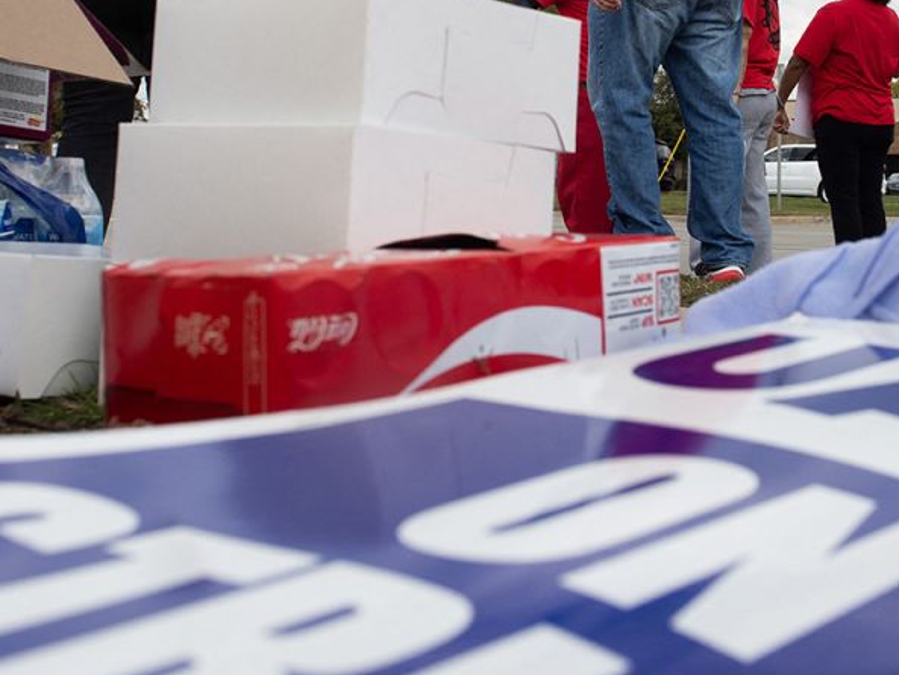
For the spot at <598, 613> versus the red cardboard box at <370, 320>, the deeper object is the red cardboard box at <370, 320>.
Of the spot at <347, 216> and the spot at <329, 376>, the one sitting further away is the spot at <347, 216>.
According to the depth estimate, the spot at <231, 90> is one hundred forty-two centimetres from the camera.
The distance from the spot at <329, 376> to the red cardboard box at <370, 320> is five centimetres.
